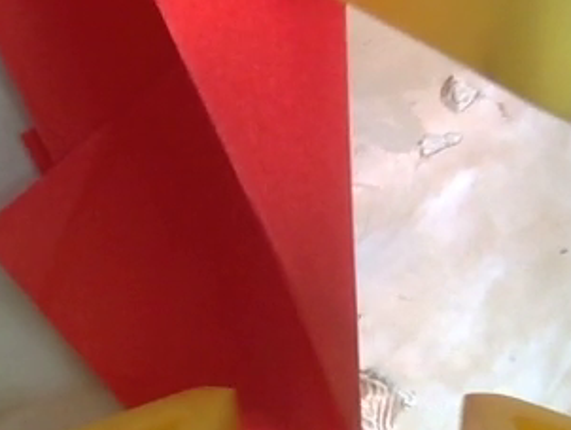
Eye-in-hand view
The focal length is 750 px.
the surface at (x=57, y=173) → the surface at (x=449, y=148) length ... 0.07 metres.
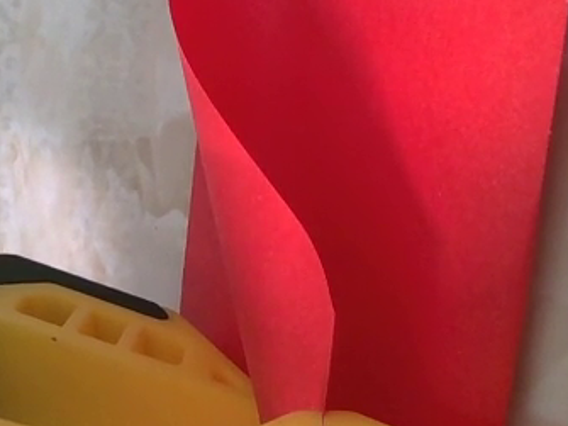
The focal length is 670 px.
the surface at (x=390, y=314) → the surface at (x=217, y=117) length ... 0.05 metres.
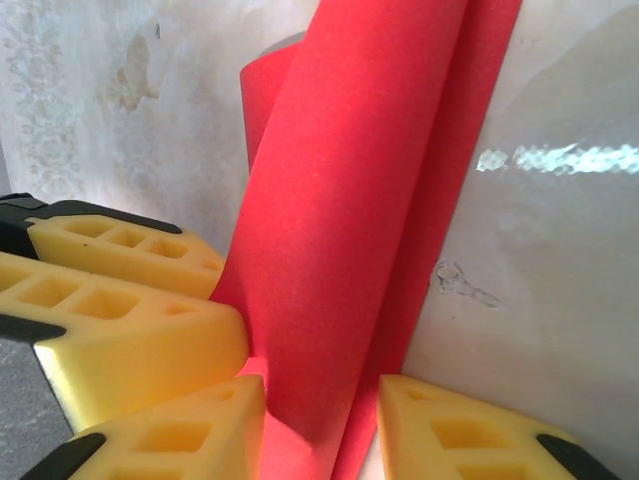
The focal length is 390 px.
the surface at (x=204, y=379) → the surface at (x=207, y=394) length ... 0.01 metres.
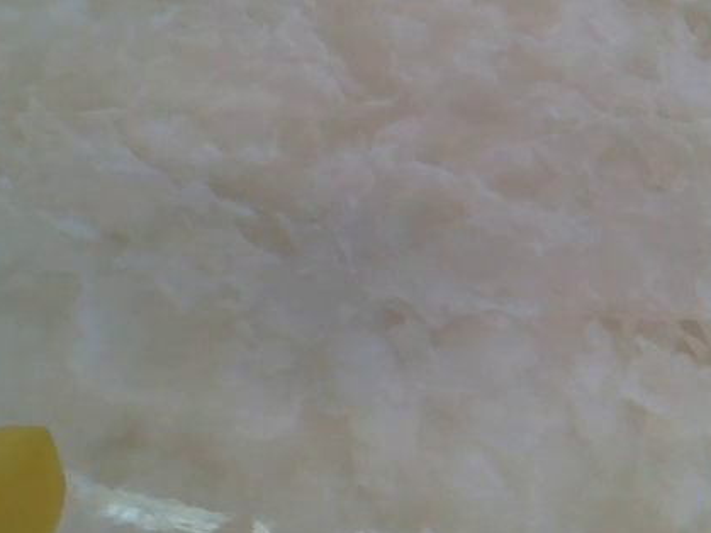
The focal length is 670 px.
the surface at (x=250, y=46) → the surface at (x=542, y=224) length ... 0.17 metres.
